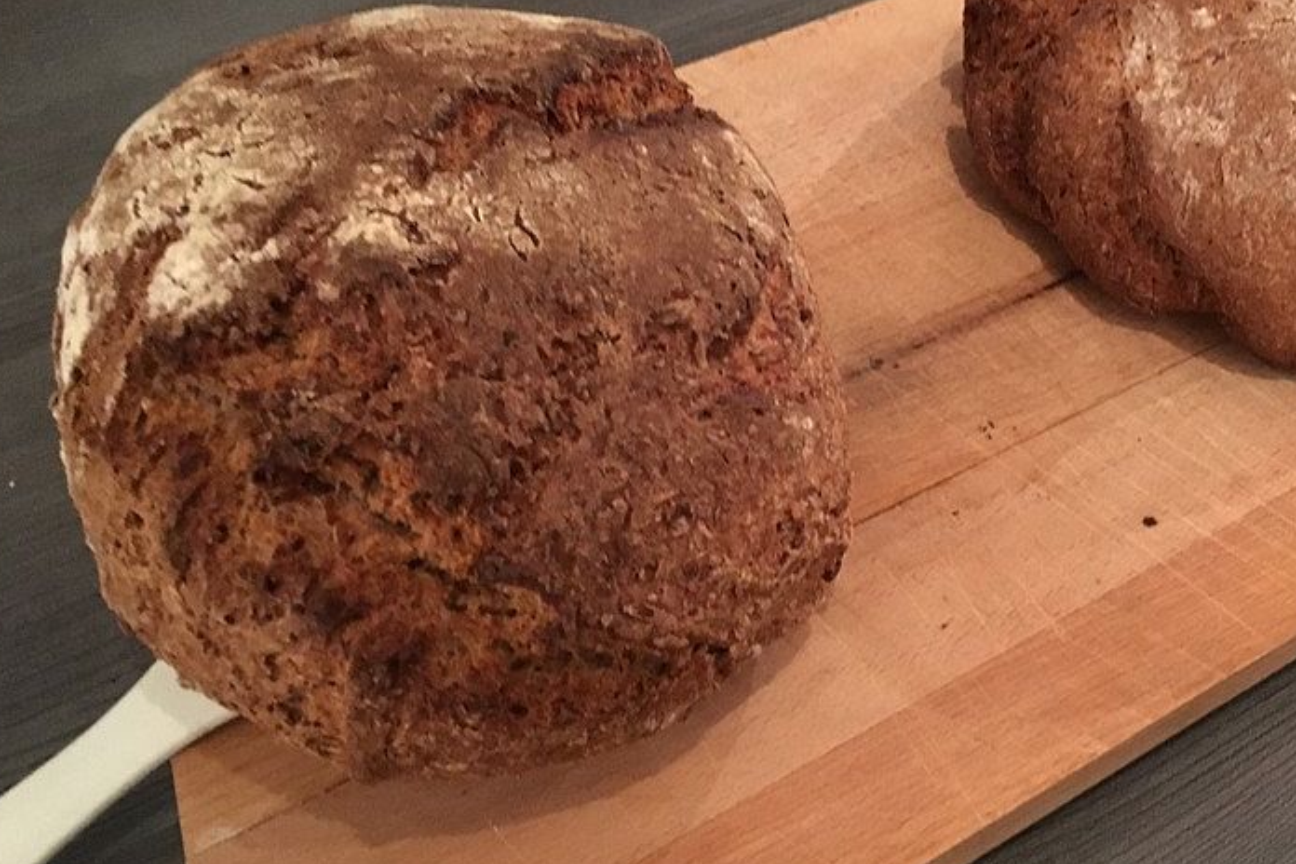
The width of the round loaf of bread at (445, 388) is 19.1 cm.
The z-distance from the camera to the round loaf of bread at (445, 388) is 43.6 cm.
